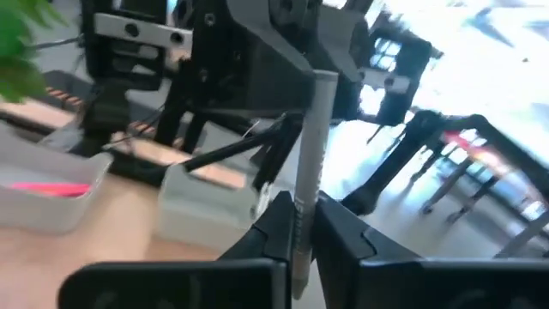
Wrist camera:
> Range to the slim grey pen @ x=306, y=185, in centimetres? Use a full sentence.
The depth of the slim grey pen @ x=306, y=185 is 9.3 cm.
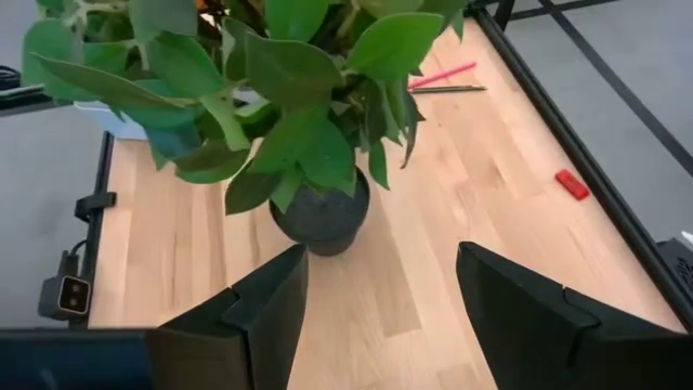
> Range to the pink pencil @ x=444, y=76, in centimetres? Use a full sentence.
The depth of the pink pencil @ x=444, y=76 is 63.8 cm.
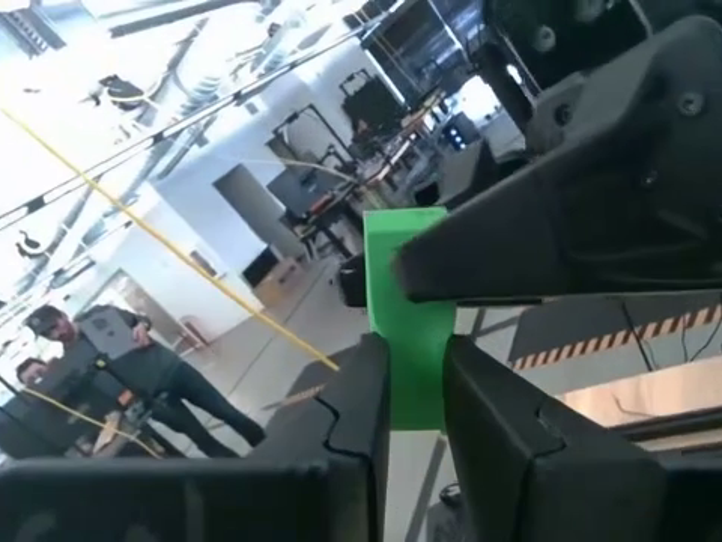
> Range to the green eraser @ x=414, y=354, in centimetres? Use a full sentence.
The depth of the green eraser @ x=414, y=354 is 10.4 cm.
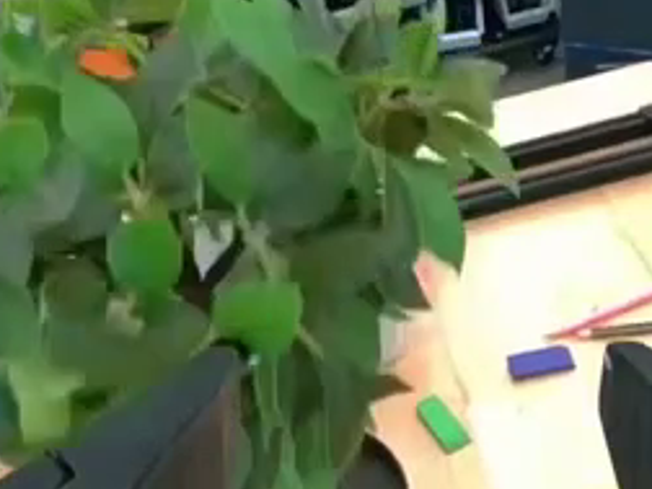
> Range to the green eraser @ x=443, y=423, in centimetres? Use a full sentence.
The depth of the green eraser @ x=443, y=423 is 62.4 cm.
